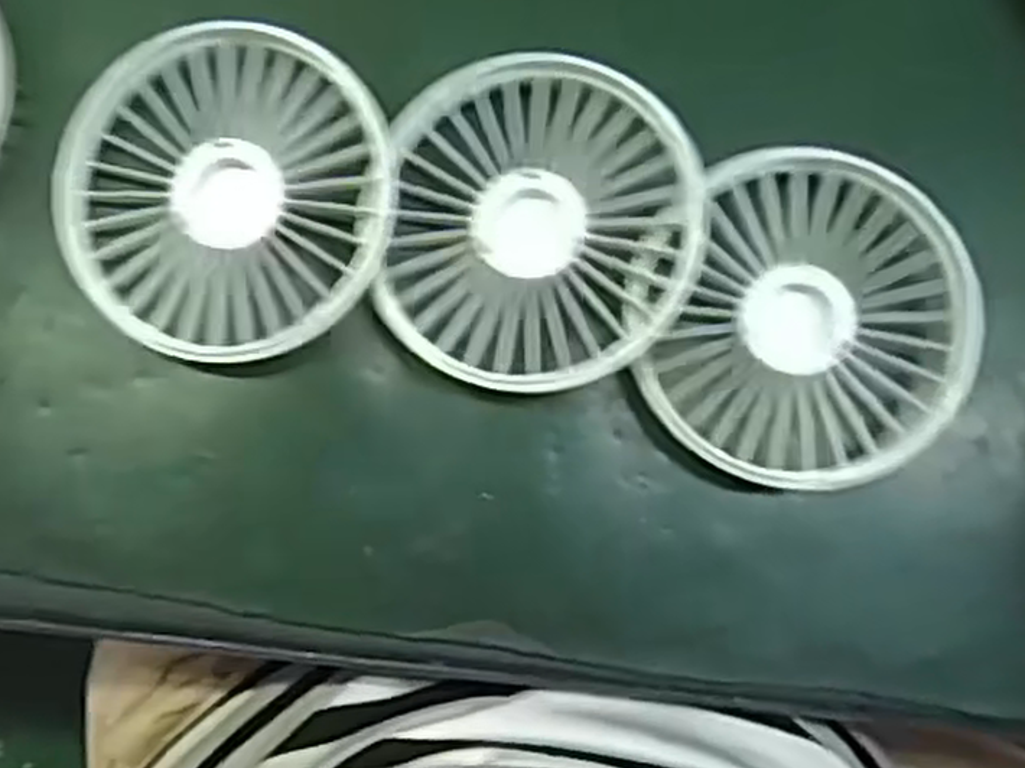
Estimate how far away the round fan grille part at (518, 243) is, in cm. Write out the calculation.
Opposite edges: (537, 51), (537, 394)
True span ~ 9.2 cm
Apparent span = 394 - 51 = 343 px
Focal length ~ 1100 px
Distance from the camera = focal length * true span / apparent span = 1100 * 9.2 / 343 = 29.5 cm
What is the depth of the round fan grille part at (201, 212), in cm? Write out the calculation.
Opposite edges: (222, 20), (222, 364)
True span ~ 9.2 cm
Apparent span = 364 - 20 = 344 px
Distance from the camera = focal length * true span / apparent span = 1100 * 9.2 / 344 = 29.4 cm
